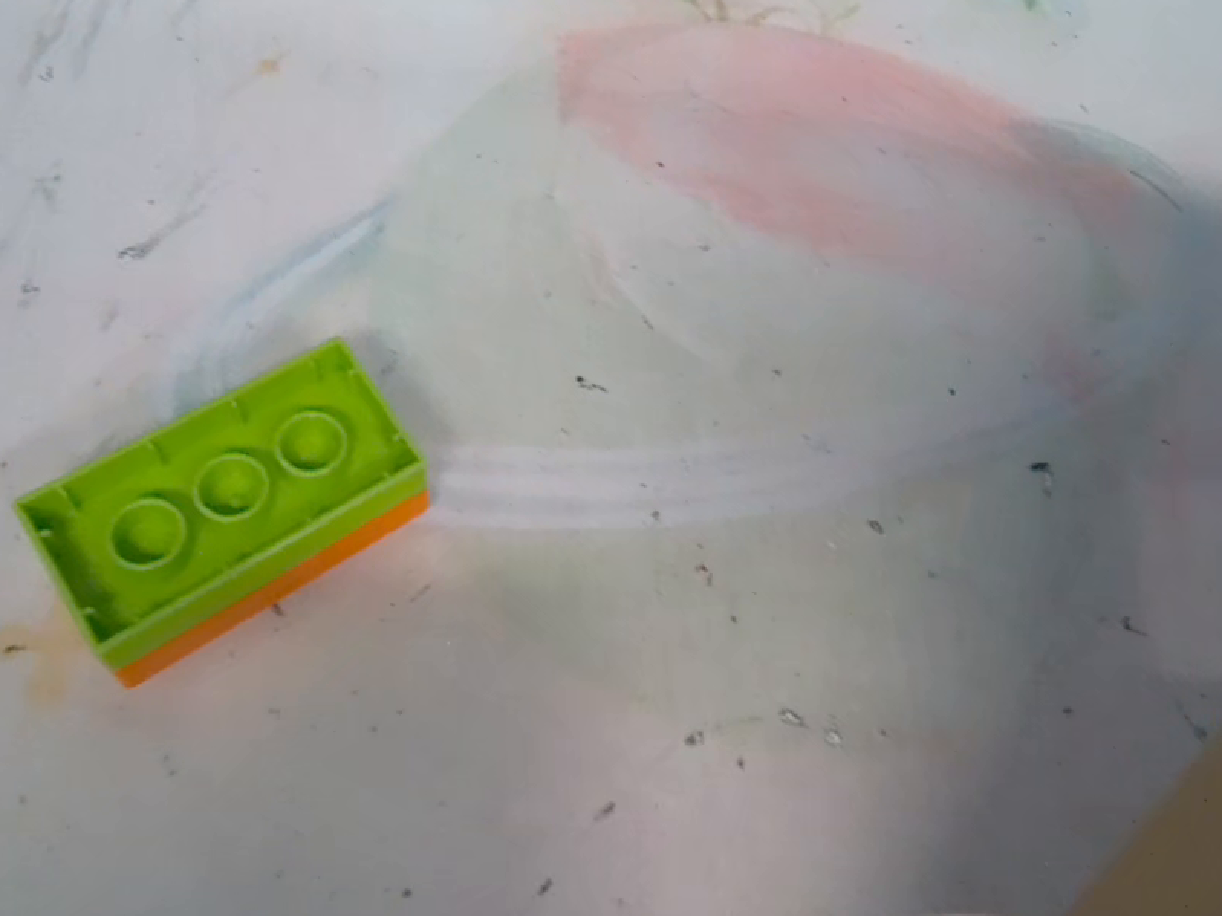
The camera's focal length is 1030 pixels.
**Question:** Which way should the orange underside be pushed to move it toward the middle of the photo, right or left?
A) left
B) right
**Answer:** B) right

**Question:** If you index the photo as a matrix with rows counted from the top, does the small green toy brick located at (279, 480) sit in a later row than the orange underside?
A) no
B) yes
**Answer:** A) no

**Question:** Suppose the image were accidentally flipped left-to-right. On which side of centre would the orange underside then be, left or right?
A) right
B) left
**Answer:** A) right

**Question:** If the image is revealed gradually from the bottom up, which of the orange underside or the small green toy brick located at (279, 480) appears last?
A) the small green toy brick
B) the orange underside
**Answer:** A) the small green toy brick

